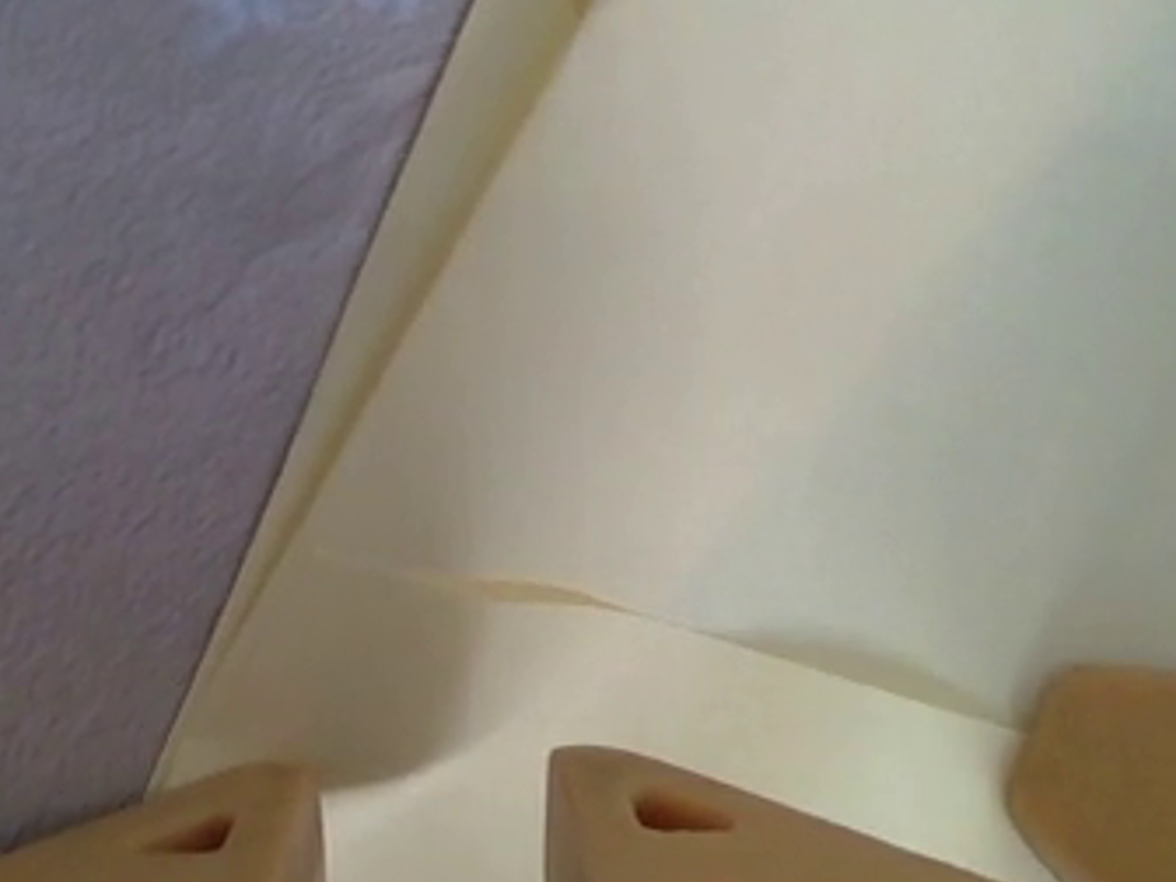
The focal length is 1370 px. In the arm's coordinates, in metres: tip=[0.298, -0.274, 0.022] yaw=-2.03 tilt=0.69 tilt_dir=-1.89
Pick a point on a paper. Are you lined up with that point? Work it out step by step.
Paper: pixel (950, 183)
Spot straight below the gripper: (393, 787)
Offset right in the image ≈ 0.059 m
Offset up in the image ≈ 0.035 m
Image right, in the arm's axes = (cos(yaw), sin(yaw)) = (cos(-2.03), sin(-2.03)) = (-0.443, -0.896)
Image up, in the arm's axes = (-sin(yaw), cos(yaw)) = (0.896, -0.443)
Move = offset right × image right + offset up × image up = 0.059 × (-0.443, -0.896) + 0.035 × (0.896, -0.443) = (0.005, -0.068) m
Target = tip + move = (0.298, -0.274) + (0.005, -0.068) = (0.303, -0.342) m
Distance to move = √(0.005² + (-0.068)²) = 0.068 m
Lined up (within 0.02 m)? 0.068 ≥ 0.02, so no
